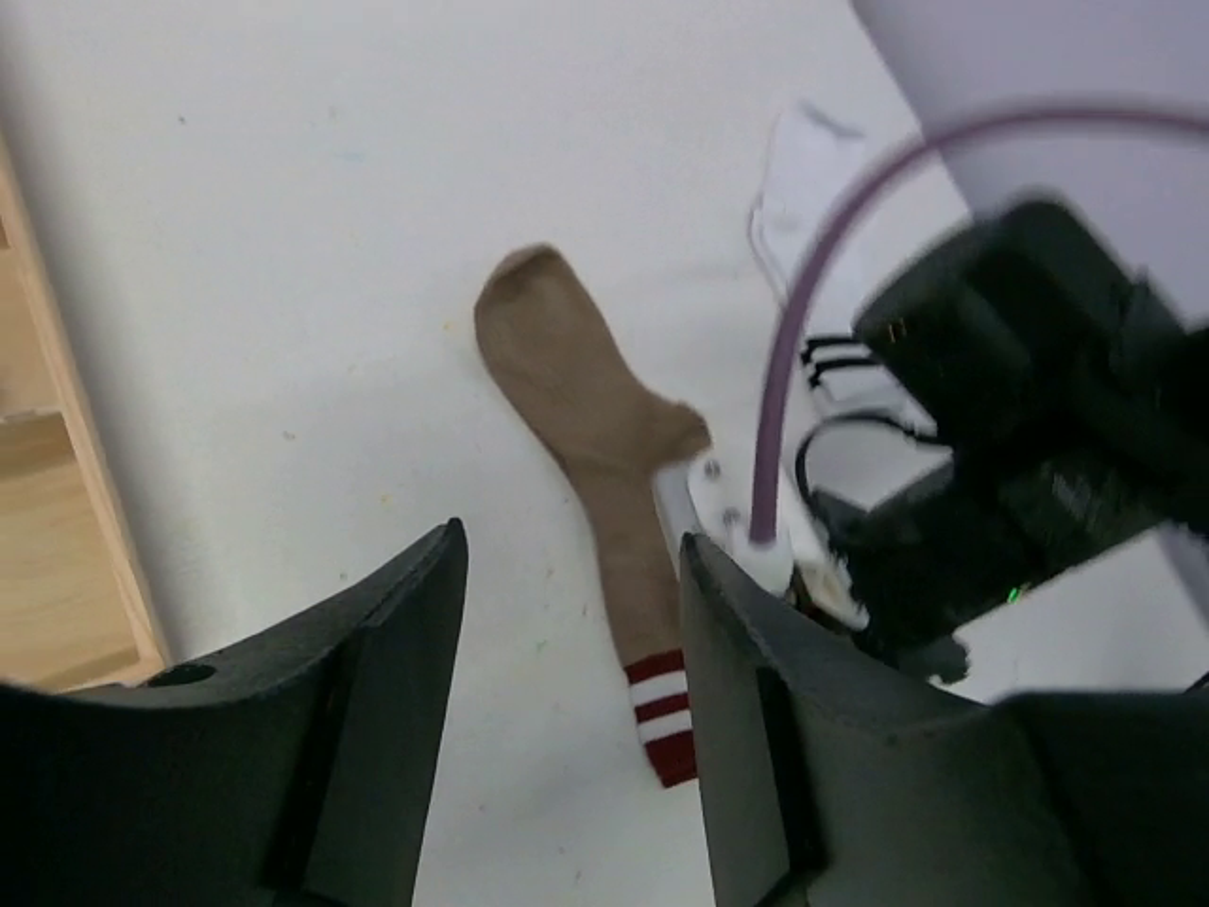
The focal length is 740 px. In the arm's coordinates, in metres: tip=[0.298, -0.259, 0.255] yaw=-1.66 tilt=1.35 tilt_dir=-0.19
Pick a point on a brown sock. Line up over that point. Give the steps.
Brown sock: pixel (552, 358)
Going straight down, the gripper lands at: (387, 693)
Offset right in the image ≈ 0.066 m
Offset up in the image ≈ 0.191 m
Image right, in the arm's axes = (cos(yaw), sin(yaw)) = (cos(-1.66), sin(-1.66)) = (-0.089, -0.996)
Image up, in the arm's axes = (-sin(yaw), cos(yaw)) = (0.996, -0.089)
Move = offset right × image right + offset up × image up = 0.066 × (-0.089, -0.996) + 0.191 × (0.996, -0.089) = (0.184, -0.083) m
New position = tip + move = (0.298, -0.259) + (0.184, -0.083) = (0.482, -0.342) m
Distance to move = √(0.184² + (-0.083)²) = 0.202 m
Lined up to begin with (within 0.02 m)? 0.202 ≥ 0.02, so no
